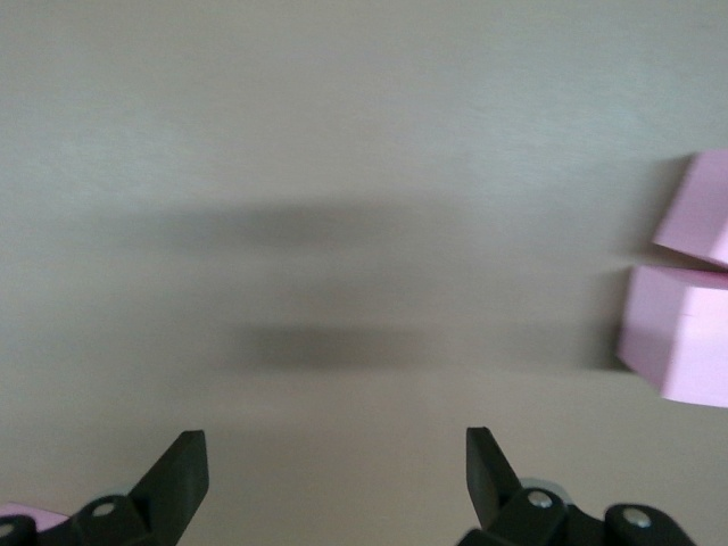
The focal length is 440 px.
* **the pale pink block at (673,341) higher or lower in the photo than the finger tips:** higher
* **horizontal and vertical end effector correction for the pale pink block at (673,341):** right: 18 centimeters / up: 2 centimeters
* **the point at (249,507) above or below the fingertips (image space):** below
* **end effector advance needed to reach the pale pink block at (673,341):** 7 centimeters
